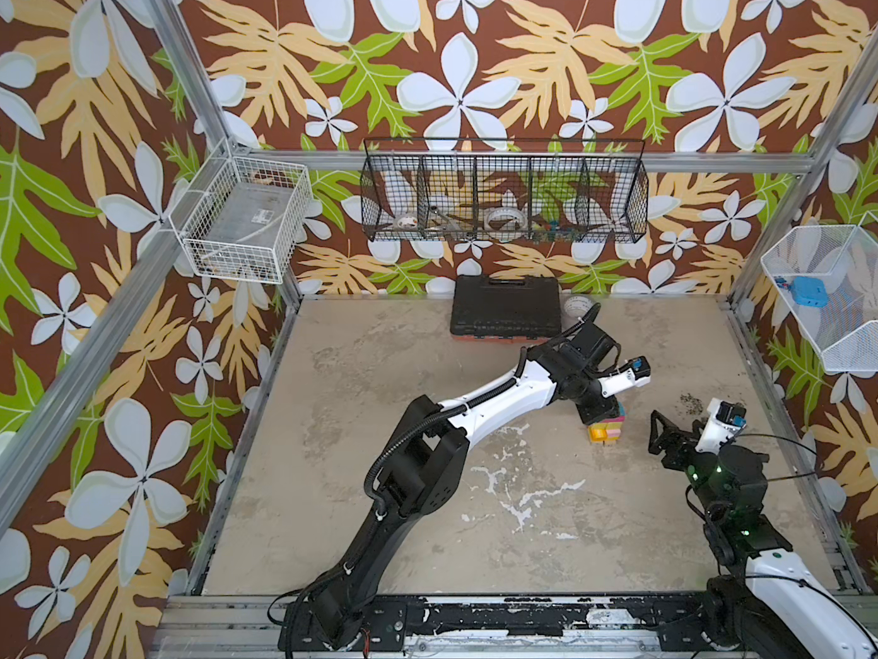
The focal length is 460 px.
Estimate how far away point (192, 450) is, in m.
0.849
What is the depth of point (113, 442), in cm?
66.0
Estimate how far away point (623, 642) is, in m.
0.745
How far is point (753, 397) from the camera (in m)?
1.041
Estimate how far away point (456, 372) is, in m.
1.086
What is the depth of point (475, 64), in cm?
82.2
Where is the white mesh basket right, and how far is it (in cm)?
(865, 303), 82.9 cm
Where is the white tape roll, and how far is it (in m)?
(503, 218), 1.008 m
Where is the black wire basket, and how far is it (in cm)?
(424, 189), 98.8 cm
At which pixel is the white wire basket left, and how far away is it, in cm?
(243, 217), 87.7 cm
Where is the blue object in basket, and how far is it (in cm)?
(810, 291), 87.4 cm
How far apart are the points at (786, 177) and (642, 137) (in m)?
0.347
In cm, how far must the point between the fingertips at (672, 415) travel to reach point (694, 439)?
10.3
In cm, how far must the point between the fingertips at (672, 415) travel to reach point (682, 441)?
10.8
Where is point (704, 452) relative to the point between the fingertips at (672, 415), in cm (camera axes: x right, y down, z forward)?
1.1, 4.3, -10.1
